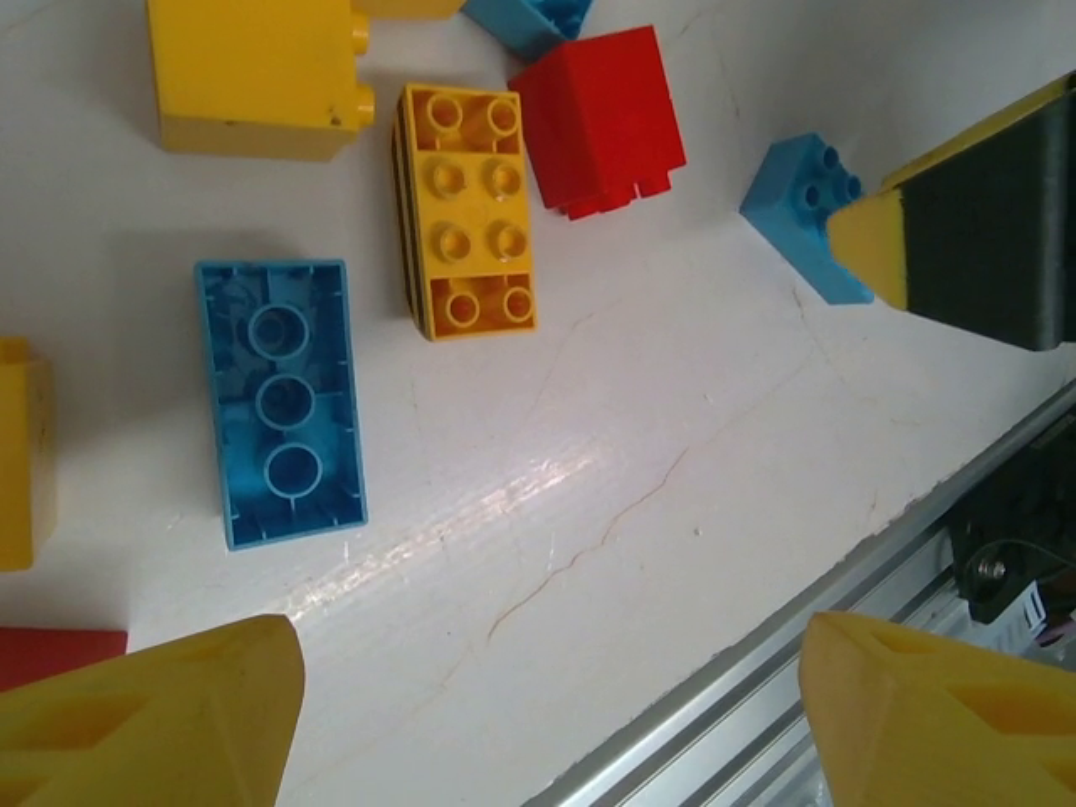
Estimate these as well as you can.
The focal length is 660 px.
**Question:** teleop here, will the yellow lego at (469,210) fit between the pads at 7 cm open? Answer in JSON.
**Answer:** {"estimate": true}

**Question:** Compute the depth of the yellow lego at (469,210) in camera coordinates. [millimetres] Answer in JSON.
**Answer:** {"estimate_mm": 171}

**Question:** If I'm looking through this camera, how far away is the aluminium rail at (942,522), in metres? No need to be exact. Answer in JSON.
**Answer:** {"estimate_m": 0.33}

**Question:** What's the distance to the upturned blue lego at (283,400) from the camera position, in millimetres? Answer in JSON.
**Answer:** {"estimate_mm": 153}

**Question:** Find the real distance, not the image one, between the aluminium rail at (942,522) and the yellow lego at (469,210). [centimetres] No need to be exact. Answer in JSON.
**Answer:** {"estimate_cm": 30}

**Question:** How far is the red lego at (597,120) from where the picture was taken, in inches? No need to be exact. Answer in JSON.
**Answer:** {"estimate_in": 7}

